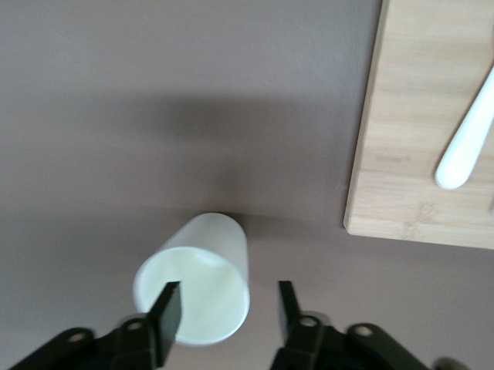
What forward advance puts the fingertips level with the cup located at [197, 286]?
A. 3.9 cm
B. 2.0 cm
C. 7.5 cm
C.
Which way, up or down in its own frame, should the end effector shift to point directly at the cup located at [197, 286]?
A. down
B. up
A.
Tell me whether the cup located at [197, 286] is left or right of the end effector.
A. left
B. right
A.
